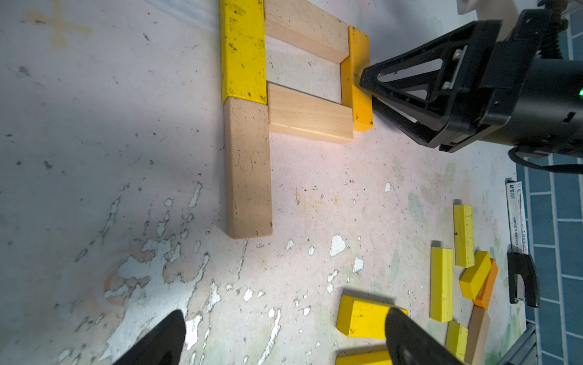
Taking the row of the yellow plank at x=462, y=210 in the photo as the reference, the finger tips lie below it.
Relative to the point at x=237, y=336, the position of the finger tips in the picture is higher.
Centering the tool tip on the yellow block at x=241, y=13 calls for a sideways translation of 3 cm left.
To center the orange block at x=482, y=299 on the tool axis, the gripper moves 33 cm right and 21 cm down.
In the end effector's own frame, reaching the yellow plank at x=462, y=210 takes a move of 27 cm right, 7 cm down and 21 cm forward.
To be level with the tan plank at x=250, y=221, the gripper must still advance 5 cm.
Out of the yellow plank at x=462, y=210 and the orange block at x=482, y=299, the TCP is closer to the yellow plank.
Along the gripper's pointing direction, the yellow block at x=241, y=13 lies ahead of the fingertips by 12 cm.
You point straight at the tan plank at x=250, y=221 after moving 2 cm left and 1 cm up.
